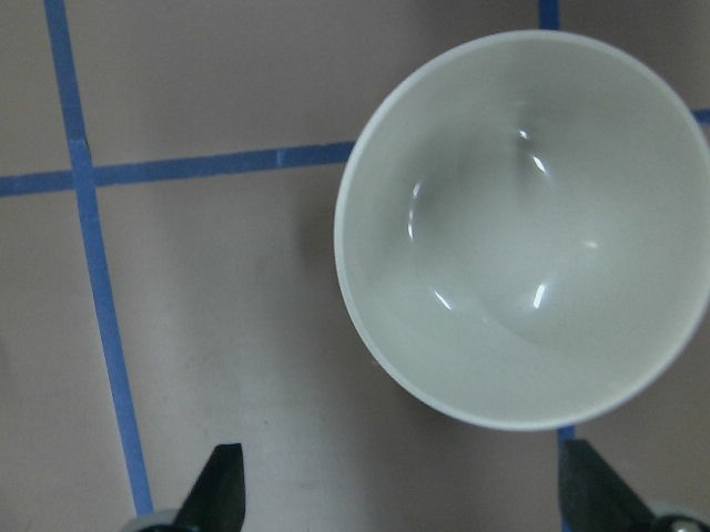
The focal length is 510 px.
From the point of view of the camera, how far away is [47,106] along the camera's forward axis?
24.4 cm

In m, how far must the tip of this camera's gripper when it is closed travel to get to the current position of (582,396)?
0.102

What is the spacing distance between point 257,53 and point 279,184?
0.062 metres

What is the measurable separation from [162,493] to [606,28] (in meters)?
0.330

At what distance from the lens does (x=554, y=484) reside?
287mm

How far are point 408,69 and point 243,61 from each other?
0.259 ft

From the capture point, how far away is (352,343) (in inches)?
10.62

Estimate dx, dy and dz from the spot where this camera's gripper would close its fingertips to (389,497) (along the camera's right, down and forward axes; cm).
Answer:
(0.5, 7.0, 12.5)

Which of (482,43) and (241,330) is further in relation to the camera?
(241,330)

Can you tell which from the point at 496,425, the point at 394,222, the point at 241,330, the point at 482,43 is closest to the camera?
the point at 482,43

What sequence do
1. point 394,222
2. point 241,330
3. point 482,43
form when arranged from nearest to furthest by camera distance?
1. point 482,43
2. point 394,222
3. point 241,330

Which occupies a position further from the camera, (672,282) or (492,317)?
(492,317)

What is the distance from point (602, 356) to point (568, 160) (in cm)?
9.1

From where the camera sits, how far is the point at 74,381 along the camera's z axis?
0.880 feet

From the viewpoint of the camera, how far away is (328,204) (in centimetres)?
25.7

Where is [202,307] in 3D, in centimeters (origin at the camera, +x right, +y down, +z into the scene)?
(-8.0, 2.0, 26.3)

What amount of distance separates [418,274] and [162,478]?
177mm

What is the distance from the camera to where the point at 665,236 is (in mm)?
215

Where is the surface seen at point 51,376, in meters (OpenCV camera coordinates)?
(-0.160, 0.056, 0.267)

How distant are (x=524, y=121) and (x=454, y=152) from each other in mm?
34

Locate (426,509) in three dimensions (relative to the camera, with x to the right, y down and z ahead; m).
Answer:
(0.038, 0.135, 0.288)

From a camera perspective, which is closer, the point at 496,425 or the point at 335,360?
the point at 496,425

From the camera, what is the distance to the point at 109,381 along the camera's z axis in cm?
26.9

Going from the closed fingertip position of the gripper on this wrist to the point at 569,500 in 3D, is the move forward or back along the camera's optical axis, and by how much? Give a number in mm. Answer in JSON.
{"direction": "back", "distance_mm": 22}

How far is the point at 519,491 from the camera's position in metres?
0.287

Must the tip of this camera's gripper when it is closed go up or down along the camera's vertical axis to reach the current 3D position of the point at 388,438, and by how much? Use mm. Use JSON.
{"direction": "down", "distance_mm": 35}

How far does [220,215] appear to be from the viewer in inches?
10.06
